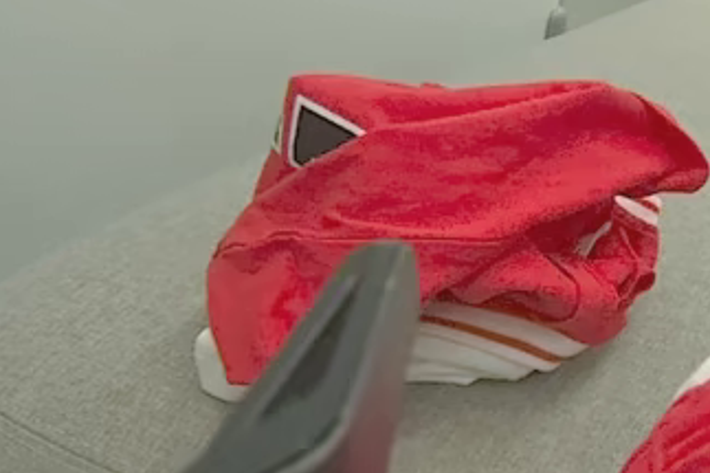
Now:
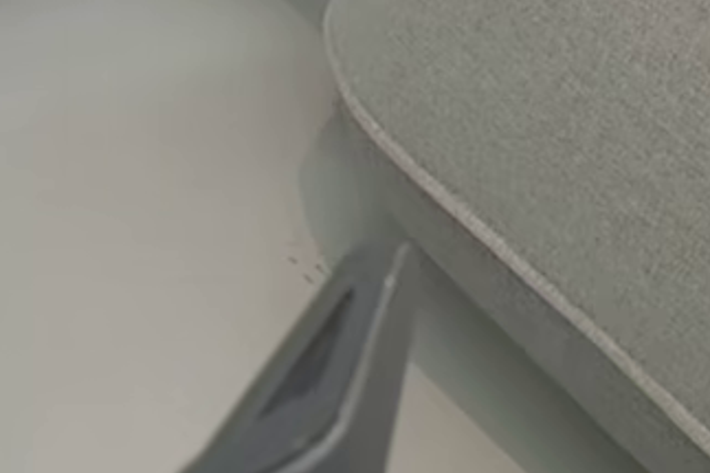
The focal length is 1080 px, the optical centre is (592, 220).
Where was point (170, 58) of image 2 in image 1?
out of view
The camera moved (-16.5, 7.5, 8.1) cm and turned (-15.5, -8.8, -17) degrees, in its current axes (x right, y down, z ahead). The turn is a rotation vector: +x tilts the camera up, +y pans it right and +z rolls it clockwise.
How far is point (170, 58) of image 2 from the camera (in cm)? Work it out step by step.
Same point in image 1: out of view, so can't triangulate
Depth by eye ≈ 56.4 cm
